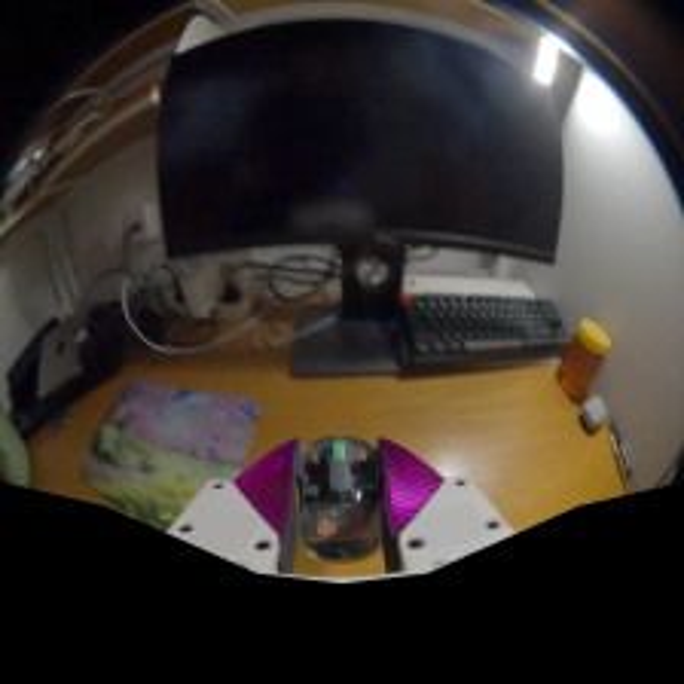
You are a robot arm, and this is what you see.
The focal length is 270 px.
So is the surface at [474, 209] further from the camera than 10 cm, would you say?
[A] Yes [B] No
A
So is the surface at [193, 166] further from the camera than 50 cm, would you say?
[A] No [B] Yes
A
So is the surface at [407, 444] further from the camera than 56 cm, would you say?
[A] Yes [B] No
B
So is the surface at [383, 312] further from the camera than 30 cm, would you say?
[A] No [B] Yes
B
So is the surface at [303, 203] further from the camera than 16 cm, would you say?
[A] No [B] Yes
B
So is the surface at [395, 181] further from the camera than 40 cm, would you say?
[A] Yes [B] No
B
